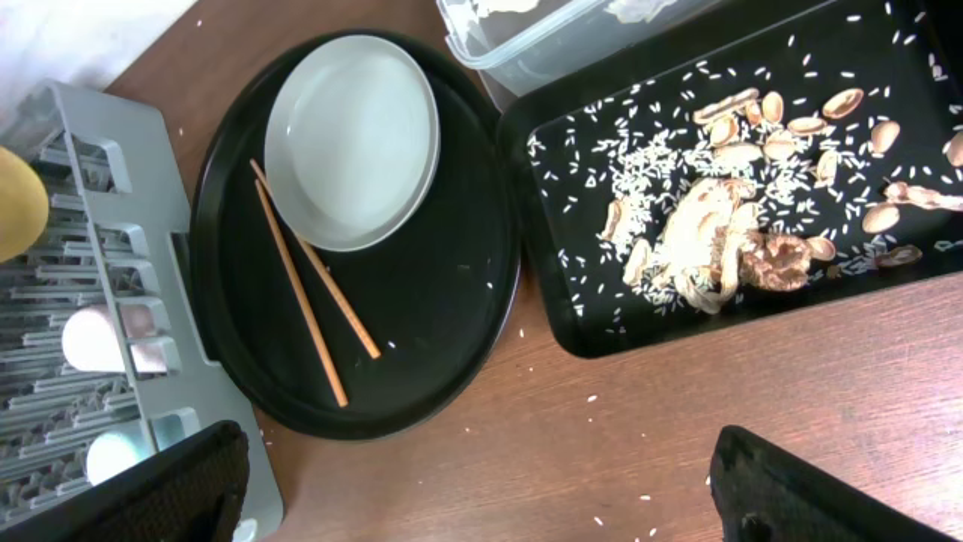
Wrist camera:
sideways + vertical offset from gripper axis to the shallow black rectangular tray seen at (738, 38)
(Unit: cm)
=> right 17.1 cm, up 7.8 cm
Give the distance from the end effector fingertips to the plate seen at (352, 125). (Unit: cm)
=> around 40.4 cm
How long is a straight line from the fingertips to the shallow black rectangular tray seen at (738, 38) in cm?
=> around 34.1 cm
